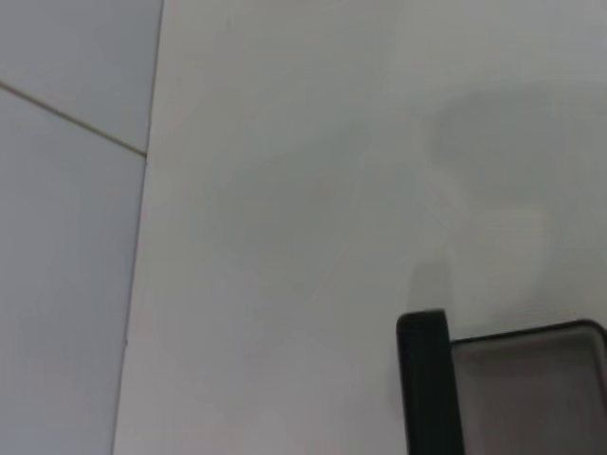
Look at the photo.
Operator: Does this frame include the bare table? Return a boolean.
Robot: True
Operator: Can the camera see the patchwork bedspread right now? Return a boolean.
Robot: False
